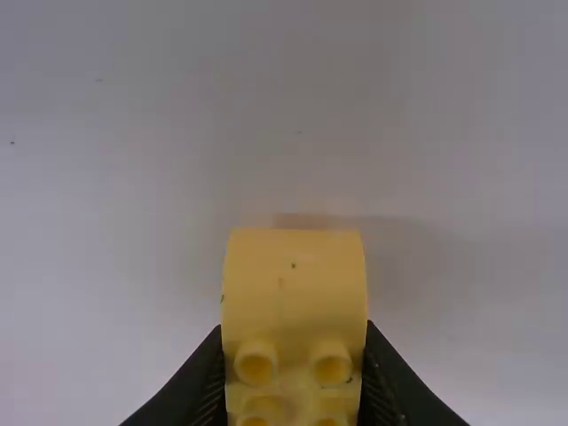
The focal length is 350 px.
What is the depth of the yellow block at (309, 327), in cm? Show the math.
True size ≈ 3.1 cm
Edge pixels: (222, 327), (366, 327)
Size in the image = 366 − 222 = 144 px
Depth = focal length × true size ÷ size in the image = 350 × 3.1 ÷ 144 = 7.5 cm
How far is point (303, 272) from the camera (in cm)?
7.6
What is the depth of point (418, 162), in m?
0.09
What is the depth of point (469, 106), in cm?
8.1
